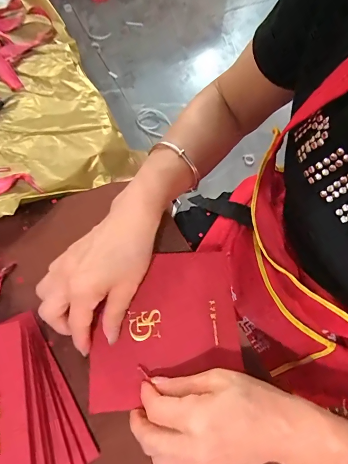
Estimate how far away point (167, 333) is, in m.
0.30
